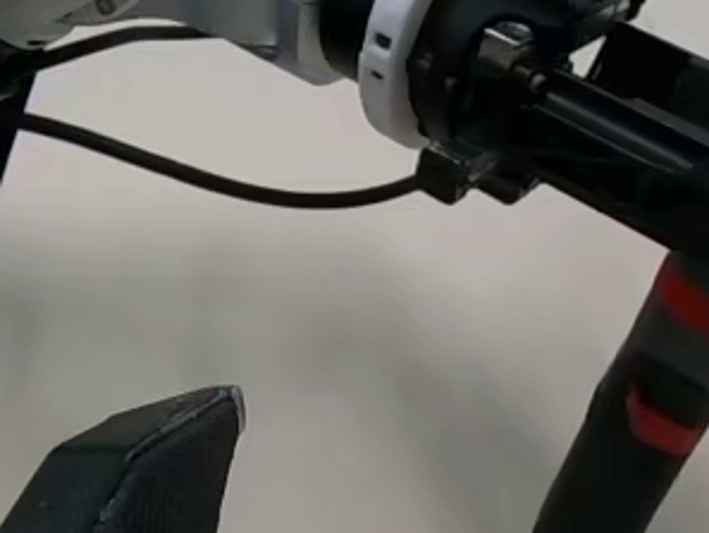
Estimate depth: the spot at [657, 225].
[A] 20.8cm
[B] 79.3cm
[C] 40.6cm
[A] 20.8cm

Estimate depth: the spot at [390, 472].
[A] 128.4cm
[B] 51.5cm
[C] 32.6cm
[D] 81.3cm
[C] 32.6cm

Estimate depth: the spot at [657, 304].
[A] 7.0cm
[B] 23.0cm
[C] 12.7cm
[B] 23.0cm

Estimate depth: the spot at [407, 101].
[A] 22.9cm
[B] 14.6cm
[A] 22.9cm

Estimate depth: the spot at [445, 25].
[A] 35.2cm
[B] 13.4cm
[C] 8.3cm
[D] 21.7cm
[D] 21.7cm

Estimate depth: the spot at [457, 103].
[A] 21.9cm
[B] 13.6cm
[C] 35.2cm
[A] 21.9cm

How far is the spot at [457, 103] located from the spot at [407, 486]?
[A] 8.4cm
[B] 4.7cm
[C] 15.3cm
[C] 15.3cm

